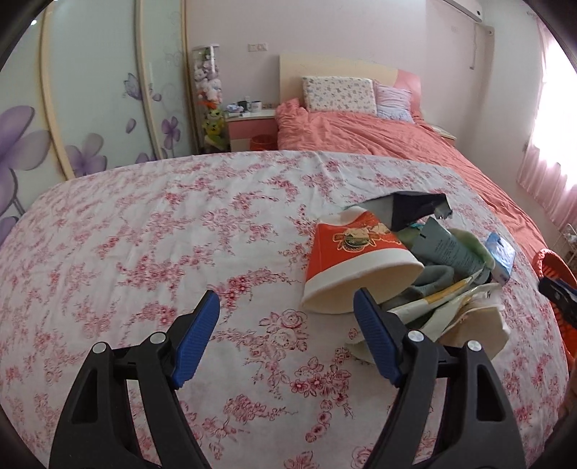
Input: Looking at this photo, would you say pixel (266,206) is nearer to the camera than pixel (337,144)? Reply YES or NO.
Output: YES
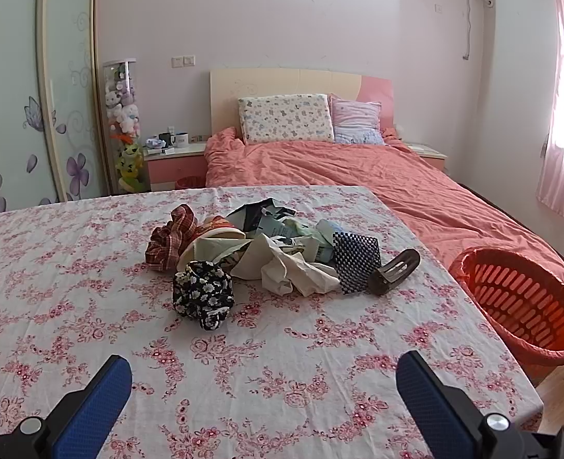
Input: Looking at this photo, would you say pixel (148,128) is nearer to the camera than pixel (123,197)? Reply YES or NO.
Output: NO
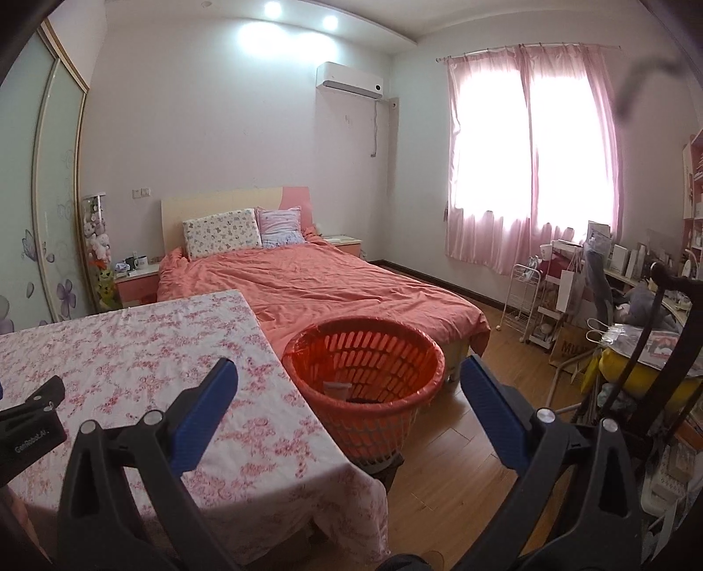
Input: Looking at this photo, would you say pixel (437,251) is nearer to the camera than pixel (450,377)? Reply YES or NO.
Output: NO
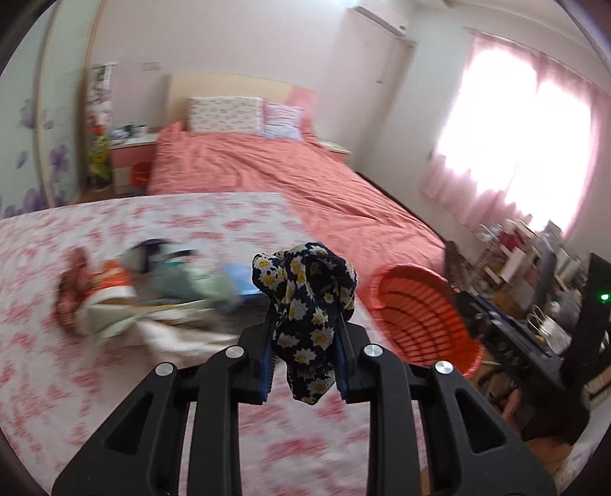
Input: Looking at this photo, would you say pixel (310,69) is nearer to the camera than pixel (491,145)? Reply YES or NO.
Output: NO
